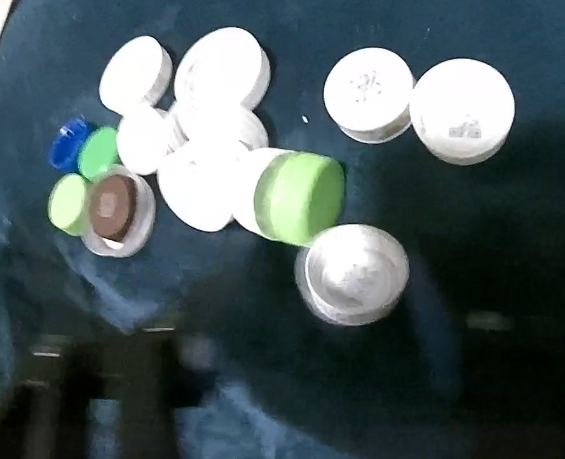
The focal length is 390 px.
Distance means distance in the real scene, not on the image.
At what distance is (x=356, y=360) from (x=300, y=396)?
2.5 centimetres

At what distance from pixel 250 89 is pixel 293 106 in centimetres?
1.7

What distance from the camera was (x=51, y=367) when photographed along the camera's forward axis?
7.3 centimetres

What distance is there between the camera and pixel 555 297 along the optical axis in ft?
0.294

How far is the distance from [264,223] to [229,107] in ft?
0.154

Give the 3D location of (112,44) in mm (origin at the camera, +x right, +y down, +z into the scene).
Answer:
(-111, -112, 210)

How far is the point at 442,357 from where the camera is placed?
0.106 metres

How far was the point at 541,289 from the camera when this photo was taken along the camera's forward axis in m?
0.092

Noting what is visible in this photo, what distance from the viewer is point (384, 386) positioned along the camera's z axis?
0.114 meters

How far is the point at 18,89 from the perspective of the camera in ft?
0.879

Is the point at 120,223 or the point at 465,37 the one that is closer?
the point at 465,37

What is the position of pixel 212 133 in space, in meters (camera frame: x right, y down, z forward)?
(-0.025, -0.033, 0.134)

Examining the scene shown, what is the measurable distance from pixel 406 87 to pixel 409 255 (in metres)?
0.051

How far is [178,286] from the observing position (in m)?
0.156

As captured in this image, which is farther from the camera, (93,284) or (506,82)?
(93,284)

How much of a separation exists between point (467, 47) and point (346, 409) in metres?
0.125

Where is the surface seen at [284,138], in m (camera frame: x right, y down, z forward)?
(0.000, -0.032, 0.138)

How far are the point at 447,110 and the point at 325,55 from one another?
5.4 centimetres

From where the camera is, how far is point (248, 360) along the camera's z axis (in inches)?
5.44

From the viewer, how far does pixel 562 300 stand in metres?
0.088
